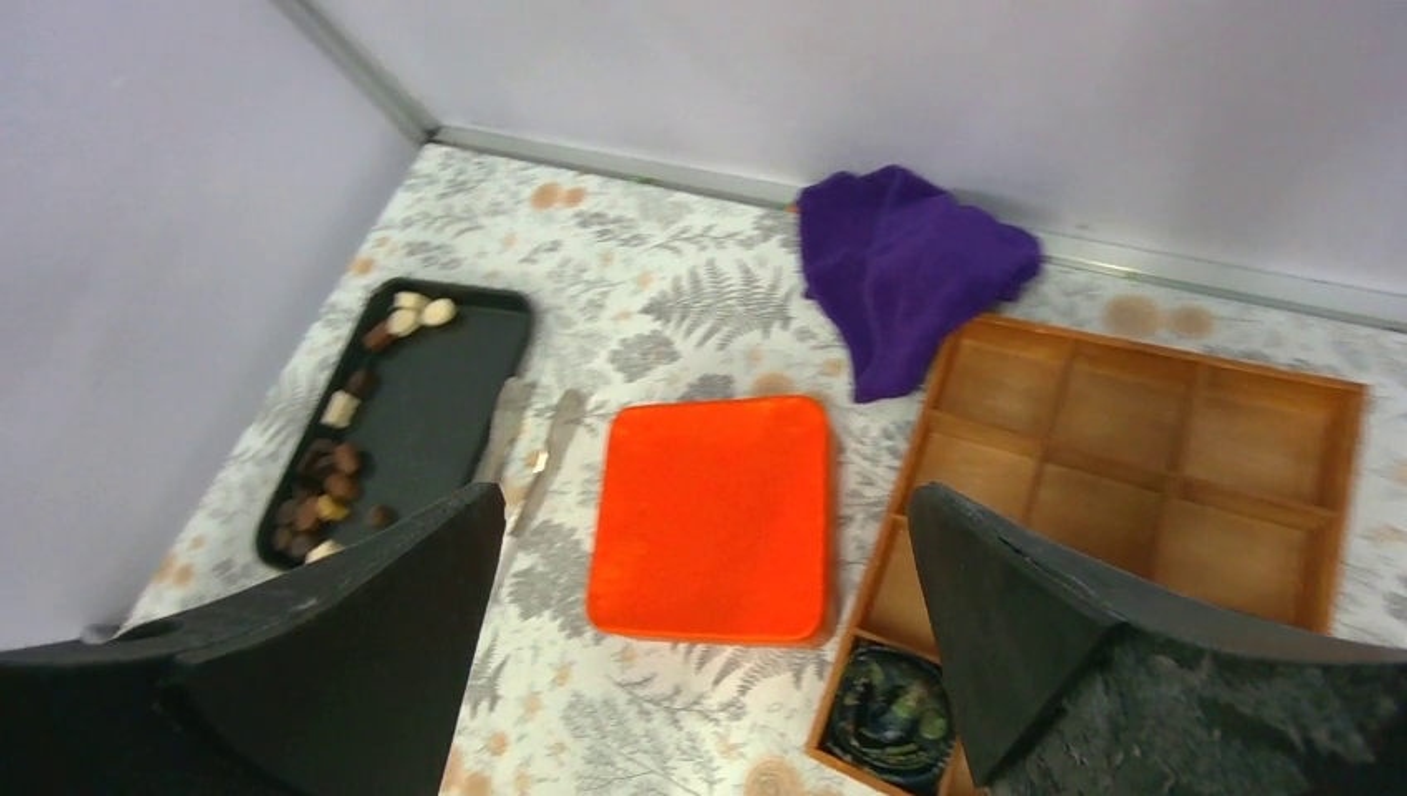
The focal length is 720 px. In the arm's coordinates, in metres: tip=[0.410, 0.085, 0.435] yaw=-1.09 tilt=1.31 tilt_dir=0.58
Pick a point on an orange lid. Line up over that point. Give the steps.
Orange lid: at (710, 554)
Going straight down, the gripper lands at: (900, 653)
Gap right in the image ≈ -0.130 m
Gap up in the image ≈ 0.073 m
Image right, in the arm's axes = (cos(yaw), sin(yaw)) = (cos(-1.09), sin(-1.09)) = (0.462, -0.887)
Image up, in the arm's axes = (-sin(yaw), cos(yaw)) = (0.887, 0.462)
Move = gap right × image right + gap up × image up = -0.130 × (0.462, -0.887) + 0.073 × (0.887, 0.462) = (0.005, 0.149) m
Target = tip + move = (0.410, 0.085) + (0.005, 0.149) = (0.415, 0.234) m
Distance to move = √(0.005² + 0.149²) = 0.149 m
Lined up to begin with (within 0.02 m)? 0.149 ≥ 0.02, so no
